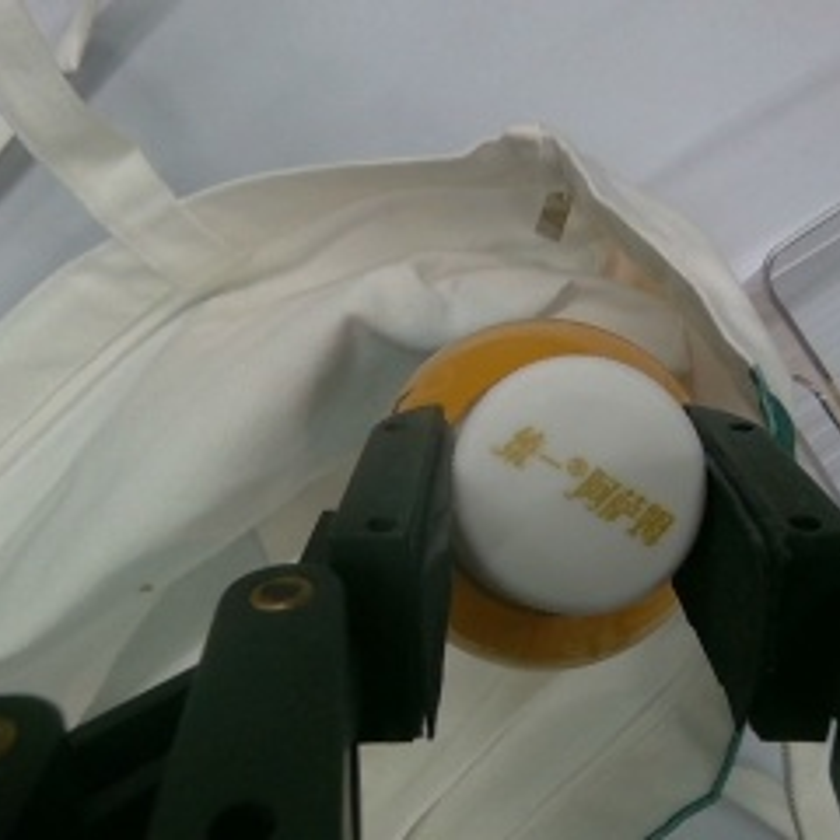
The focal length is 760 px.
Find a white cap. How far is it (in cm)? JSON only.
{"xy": [579, 463], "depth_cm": 9.0}
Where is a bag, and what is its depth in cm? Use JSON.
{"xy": [110, 467], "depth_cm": 19.4}
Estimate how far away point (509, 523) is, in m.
0.090
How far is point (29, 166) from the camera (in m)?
0.284
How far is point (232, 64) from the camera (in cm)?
29.2
